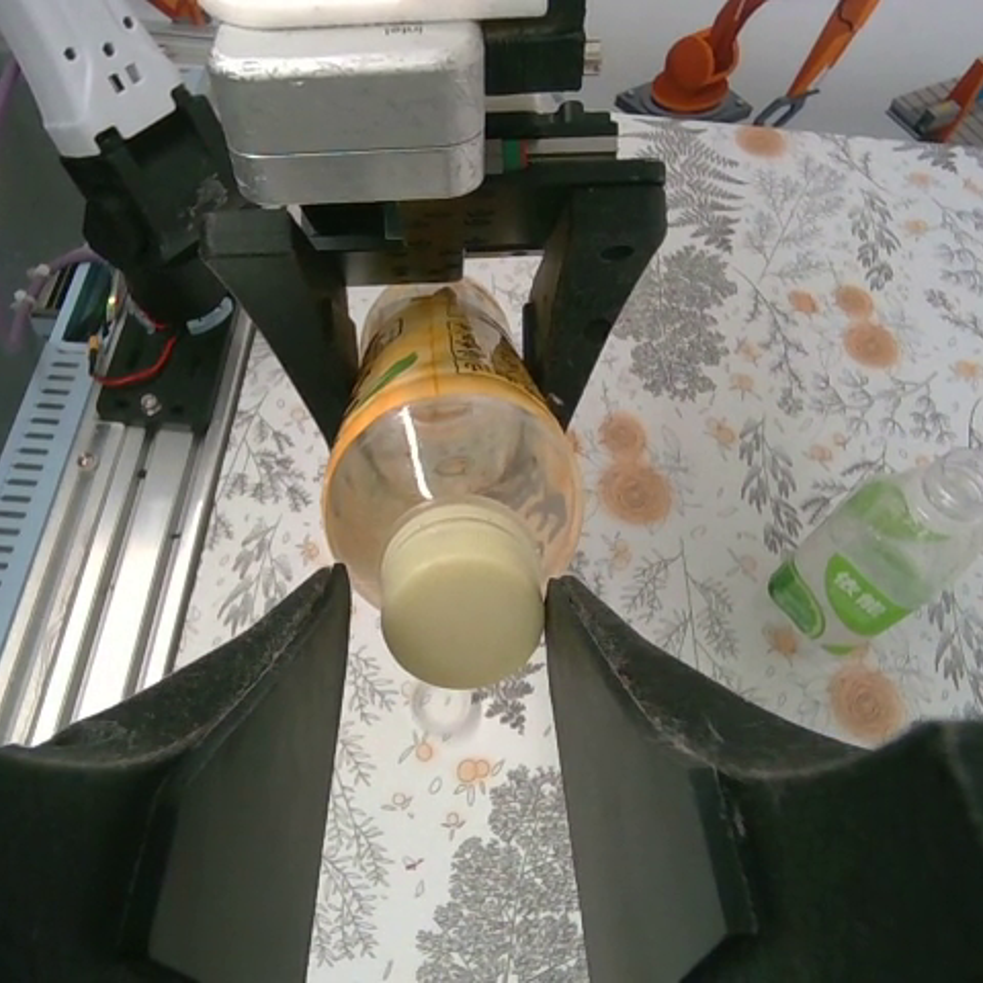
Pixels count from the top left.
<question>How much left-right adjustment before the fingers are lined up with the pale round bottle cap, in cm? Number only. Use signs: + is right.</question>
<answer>+0.3</answer>
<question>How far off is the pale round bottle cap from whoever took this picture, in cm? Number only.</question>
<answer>14.2</answer>
